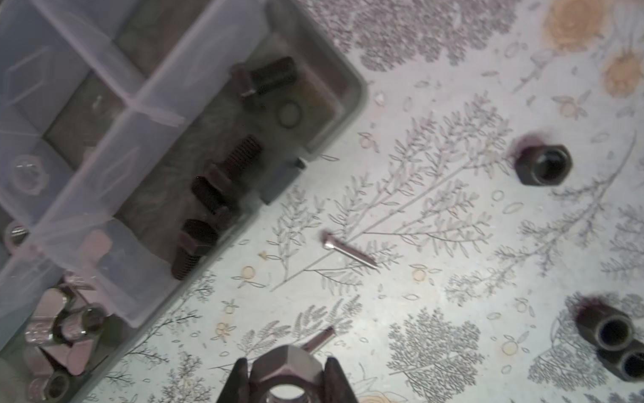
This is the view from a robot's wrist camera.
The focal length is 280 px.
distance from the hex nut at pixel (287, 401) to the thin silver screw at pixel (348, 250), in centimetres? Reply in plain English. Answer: The distance is about 10.4 cm.
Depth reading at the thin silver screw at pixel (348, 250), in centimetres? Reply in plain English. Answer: 17.2 cm from the camera.
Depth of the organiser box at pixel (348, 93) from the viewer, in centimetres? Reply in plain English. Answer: Roughly 16.5 cm from the viewpoint.
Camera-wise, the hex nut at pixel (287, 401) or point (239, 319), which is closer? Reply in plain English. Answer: It looks like the hex nut at pixel (287, 401) is nearer.
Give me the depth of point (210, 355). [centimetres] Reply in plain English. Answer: Its depth is about 18.2 cm.
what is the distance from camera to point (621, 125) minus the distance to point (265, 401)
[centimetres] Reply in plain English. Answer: Around 10.1 cm, I think.
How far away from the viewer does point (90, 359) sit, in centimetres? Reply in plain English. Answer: About 16.9 cm.
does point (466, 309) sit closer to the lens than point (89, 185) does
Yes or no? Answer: No.
